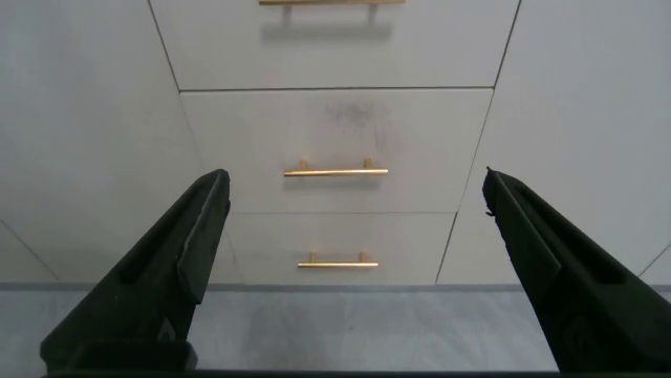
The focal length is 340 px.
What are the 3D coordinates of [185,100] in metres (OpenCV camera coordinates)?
(-0.192, -0.116, 0.440)

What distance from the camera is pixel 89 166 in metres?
0.519

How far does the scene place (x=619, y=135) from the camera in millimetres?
469

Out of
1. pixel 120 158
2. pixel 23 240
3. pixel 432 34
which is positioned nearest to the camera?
pixel 432 34

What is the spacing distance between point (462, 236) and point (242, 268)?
16.62 inches

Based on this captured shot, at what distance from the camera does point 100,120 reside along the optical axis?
462 mm

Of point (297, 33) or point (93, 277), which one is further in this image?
point (93, 277)

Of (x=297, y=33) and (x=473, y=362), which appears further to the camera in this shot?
(x=473, y=362)

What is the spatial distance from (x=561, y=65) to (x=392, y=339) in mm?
578

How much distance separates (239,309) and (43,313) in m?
0.497

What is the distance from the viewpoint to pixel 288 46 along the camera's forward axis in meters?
0.393

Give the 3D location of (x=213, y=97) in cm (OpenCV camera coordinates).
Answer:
(-15.4, -11.9, 43.7)

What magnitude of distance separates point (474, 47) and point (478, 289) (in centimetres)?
58.5

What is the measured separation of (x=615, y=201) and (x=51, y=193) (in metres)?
0.929

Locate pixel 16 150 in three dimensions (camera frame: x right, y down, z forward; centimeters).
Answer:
(-46.9, -5.9, 50.2)

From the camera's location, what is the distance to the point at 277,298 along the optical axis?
801mm

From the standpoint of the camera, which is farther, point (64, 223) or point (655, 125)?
point (64, 223)

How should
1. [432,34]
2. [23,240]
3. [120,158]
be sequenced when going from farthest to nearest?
[23,240], [120,158], [432,34]

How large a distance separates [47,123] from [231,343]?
534mm

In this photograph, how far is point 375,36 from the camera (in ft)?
1.261

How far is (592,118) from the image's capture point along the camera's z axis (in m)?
0.450

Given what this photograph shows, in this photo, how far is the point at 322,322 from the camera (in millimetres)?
751

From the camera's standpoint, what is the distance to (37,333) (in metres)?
0.801
